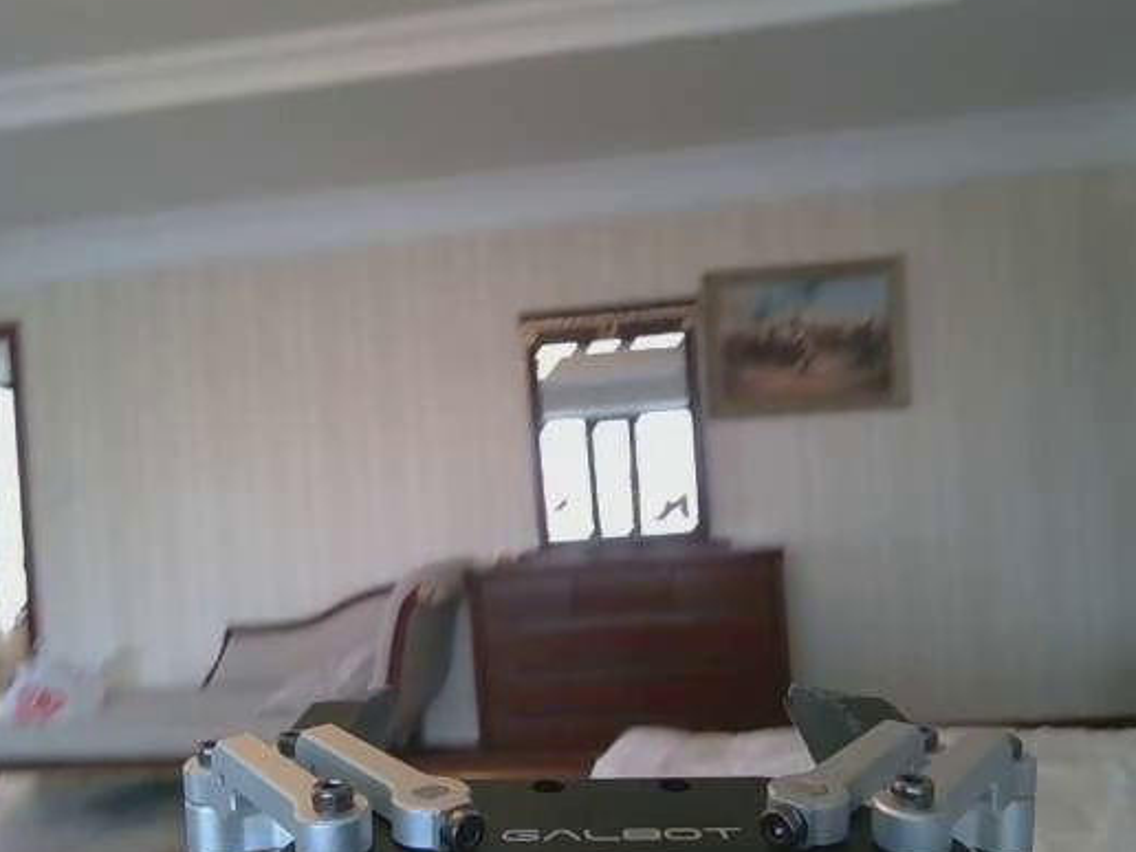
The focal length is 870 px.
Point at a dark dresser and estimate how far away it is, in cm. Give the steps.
Location: (630, 648)
Edges: (475, 660), (787, 638)
Span in the image = √((787 - 475)² + (660 - 638)²) = 313 px
Real span ≈ 114.2 cm
Distance = focal length × real span / span in the image = 870 × 114.2 / 313 = 317.4 cm
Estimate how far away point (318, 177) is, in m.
3.509
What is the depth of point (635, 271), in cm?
363.2
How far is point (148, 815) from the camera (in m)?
3.264
